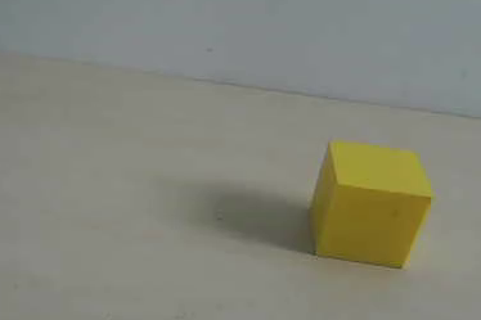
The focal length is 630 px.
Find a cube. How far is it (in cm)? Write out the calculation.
Position in the image: (369, 202)
Endpoints: (361, 262), (380, 146)
Span in the image = √((380 − 361)² + (262 − 146)²) = 118 px
True span ≈ 8.2 cm
Depth = focal length × true span / span in the image = 630 × 8.2 / 118 = 43.8 cm
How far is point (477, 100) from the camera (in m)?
0.631
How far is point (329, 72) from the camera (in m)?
0.630
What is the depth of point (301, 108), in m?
0.619
